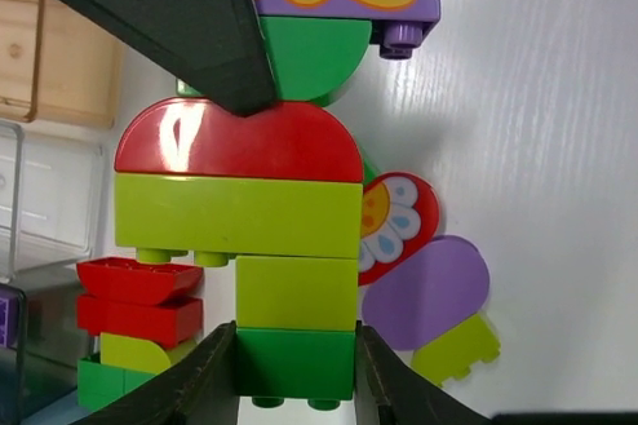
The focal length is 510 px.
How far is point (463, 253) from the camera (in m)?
0.227
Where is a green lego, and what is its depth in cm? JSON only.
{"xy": [282, 363], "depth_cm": 13.5}
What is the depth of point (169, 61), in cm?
11.2
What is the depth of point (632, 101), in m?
0.227
